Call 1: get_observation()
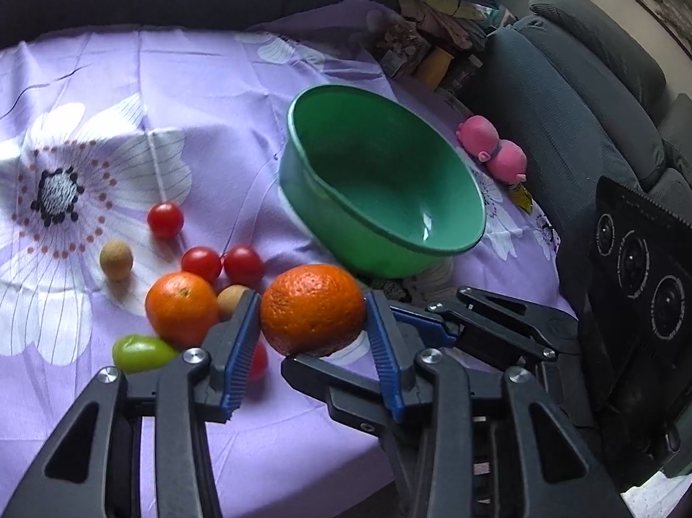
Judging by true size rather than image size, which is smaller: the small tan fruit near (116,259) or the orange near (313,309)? the small tan fruit
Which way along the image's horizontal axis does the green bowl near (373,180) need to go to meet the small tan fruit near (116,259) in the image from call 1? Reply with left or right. left
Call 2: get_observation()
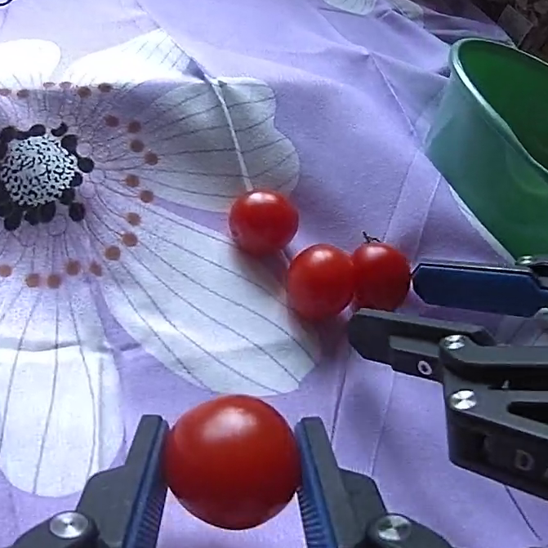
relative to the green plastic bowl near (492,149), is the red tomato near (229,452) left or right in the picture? left
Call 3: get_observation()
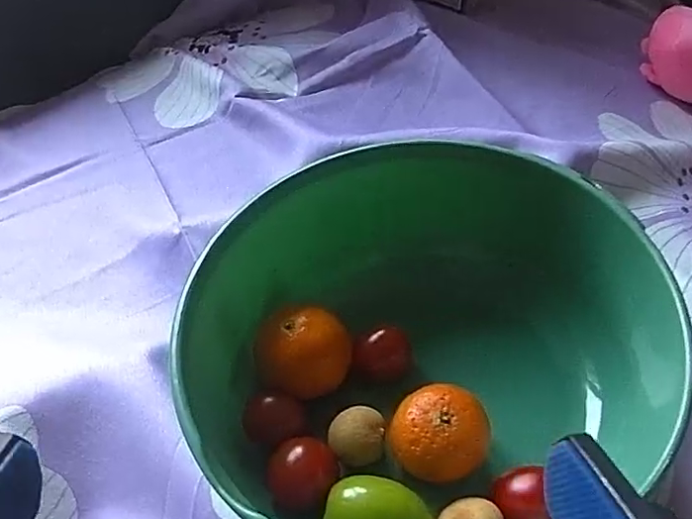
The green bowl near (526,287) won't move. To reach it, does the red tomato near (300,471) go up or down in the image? up
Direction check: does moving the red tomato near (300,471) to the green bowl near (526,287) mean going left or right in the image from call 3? right
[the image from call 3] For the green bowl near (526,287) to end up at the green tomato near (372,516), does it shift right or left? left
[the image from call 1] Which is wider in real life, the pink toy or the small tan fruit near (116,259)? the pink toy
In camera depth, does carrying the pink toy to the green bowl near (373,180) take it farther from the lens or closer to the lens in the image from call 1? closer
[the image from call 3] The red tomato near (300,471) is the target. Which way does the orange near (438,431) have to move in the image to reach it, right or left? left
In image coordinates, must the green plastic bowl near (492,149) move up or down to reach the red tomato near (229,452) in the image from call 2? down
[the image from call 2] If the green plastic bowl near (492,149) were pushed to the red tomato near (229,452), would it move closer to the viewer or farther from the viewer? closer
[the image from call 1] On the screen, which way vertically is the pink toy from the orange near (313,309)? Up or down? up
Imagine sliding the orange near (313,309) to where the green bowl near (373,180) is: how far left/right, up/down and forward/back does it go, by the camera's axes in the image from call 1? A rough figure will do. 3 inches right, then 3 inches up, then 9 inches forward
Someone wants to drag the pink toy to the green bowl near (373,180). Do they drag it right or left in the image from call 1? left
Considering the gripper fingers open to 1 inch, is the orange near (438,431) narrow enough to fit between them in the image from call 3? no
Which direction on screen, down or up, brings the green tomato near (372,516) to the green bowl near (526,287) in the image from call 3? up
